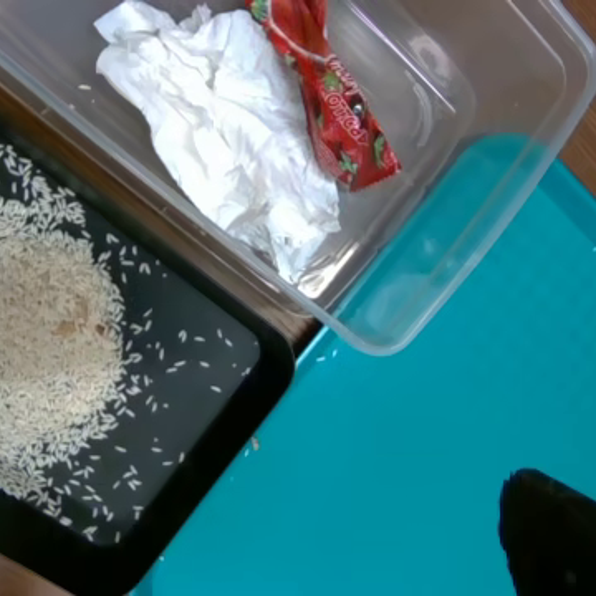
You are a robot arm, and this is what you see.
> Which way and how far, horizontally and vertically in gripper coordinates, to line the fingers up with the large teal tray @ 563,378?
23.3 centimeters right, 15.3 centimeters down
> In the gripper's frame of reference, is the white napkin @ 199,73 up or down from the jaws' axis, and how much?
5.4 centimeters up
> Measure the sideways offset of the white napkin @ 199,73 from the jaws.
2.5 centimeters left
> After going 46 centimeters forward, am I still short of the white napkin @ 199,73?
No
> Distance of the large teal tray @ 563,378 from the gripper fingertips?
Roughly 37.9 centimeters
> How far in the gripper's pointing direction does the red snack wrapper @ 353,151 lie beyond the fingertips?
Roughly 22.6 centimeters
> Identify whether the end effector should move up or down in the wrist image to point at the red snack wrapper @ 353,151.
Up
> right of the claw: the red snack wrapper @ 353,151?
Yes
